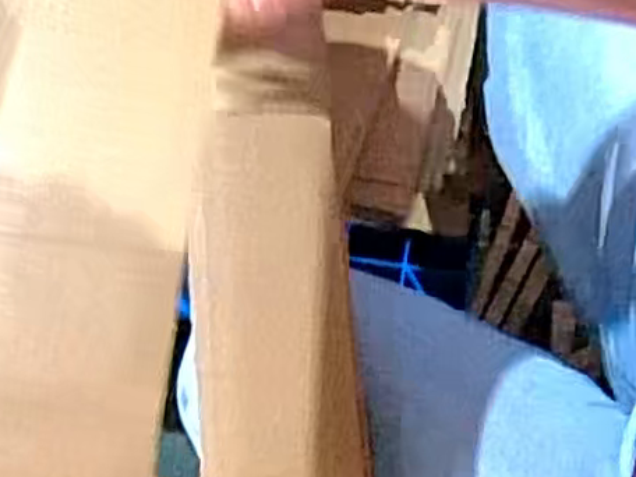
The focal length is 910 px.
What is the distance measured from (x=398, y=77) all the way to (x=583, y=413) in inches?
10.17

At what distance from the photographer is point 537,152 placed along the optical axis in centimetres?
62.2

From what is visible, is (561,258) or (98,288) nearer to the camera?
(98,288)

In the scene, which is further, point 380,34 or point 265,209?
point 380,34

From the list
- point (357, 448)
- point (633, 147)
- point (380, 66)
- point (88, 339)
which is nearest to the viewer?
point (88, 339)

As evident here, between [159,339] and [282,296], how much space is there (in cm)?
18.3

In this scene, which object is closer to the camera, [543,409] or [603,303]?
[543,409]

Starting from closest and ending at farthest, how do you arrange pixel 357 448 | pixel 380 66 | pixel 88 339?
pixel 88 339
pixel 357 448
pixel 380 66

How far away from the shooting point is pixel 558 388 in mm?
521

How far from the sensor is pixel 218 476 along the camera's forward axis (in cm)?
44.6

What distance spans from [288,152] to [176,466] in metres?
0.34

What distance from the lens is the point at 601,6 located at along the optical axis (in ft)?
1.39

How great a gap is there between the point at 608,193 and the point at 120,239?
13.77 inches

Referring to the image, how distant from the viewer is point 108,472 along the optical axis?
29.6 centimetres

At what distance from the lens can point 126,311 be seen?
0.31 metres

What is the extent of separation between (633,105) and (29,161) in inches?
15.18

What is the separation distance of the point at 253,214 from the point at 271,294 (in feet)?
0.16

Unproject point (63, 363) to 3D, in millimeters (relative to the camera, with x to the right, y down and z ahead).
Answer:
(-87, 43, 305)

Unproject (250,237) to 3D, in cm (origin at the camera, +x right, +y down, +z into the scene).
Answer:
(-3.7, 0.0, 50.0)

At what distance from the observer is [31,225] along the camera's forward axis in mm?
318

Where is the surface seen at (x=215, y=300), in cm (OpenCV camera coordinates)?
(-5.5, 3.4, 48.4)

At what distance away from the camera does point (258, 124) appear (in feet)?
1.71

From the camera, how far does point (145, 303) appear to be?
314 millimetres
